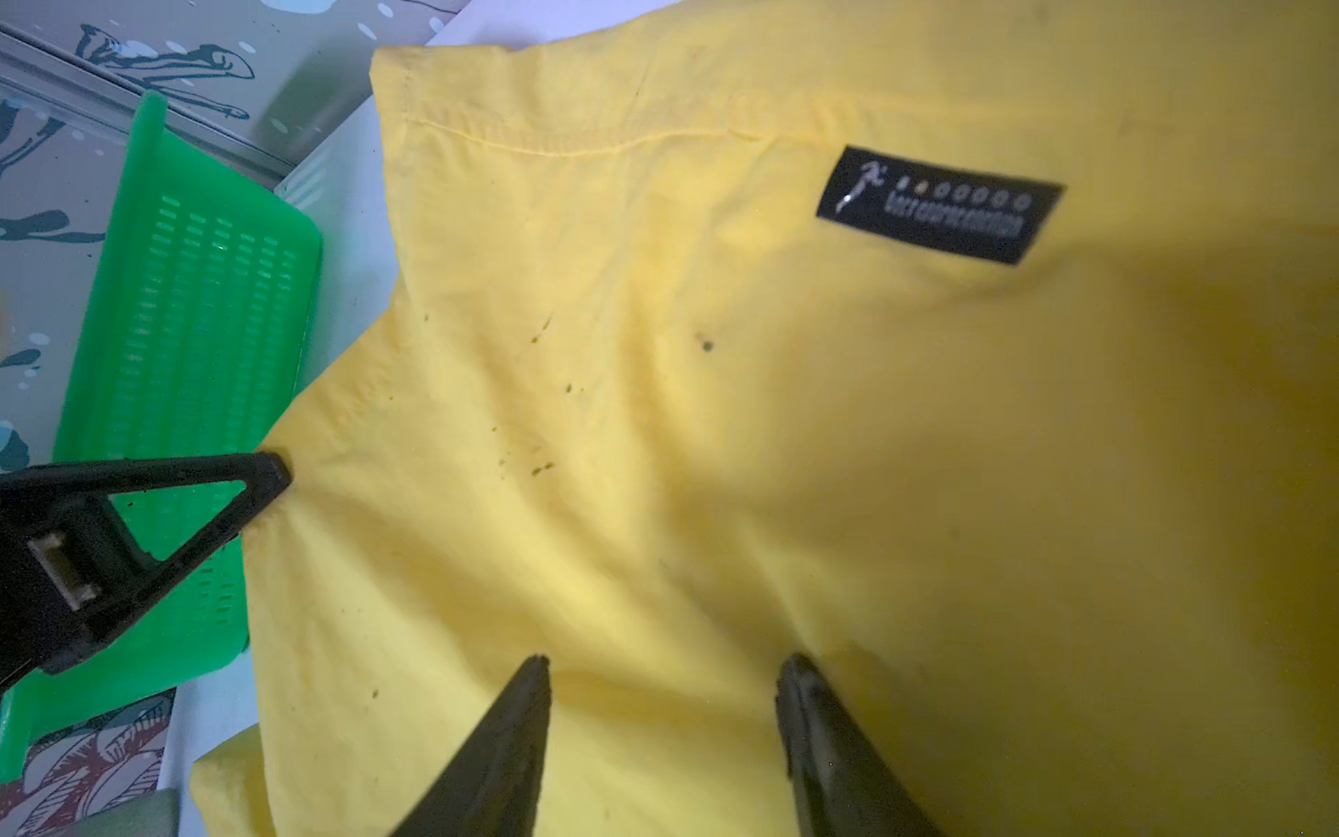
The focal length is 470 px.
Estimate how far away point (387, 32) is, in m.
0.332
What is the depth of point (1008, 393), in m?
0.082
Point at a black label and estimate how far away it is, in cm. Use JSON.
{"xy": [939, 203], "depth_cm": 9.2}
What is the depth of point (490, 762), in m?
0.066
